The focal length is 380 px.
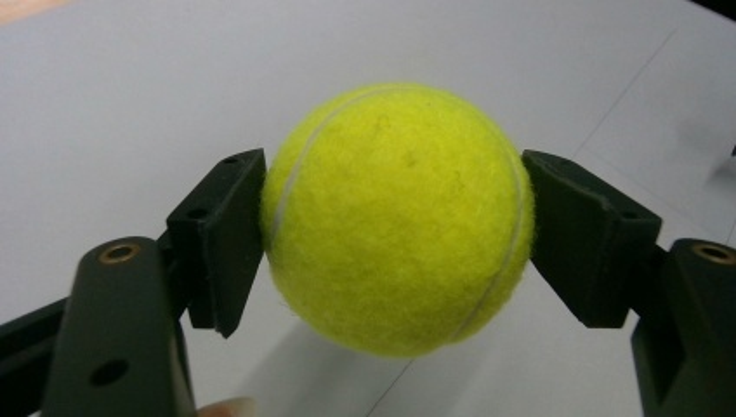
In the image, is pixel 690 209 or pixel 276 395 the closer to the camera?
pixel 276 395

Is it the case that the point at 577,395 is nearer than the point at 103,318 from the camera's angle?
No

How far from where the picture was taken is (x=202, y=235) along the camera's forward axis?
0.071m

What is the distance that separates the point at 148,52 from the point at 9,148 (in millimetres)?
92

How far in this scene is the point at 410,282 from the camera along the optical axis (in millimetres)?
73

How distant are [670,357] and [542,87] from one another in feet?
0.782

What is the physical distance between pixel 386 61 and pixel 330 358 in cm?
19.3

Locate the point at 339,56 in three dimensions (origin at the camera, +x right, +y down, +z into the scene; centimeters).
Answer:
(-1.9, -10.3, 25.4)

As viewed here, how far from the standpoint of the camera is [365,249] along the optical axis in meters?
0.072

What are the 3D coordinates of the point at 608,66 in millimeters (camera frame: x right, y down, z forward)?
(185, -109, 288)

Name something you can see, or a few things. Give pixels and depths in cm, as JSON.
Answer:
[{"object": "white worktop", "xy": [131, 105], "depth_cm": 21.2}, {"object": "ball", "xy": [398, 216], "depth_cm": 7.1}]

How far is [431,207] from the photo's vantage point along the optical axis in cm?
7.1

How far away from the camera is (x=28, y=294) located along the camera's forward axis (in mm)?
156

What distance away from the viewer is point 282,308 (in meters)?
0.166

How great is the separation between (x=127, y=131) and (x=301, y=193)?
0.582 feet

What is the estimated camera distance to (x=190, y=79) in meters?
0.227

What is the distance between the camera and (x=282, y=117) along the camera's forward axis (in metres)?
0.221

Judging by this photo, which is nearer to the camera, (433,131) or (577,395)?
(433,131)
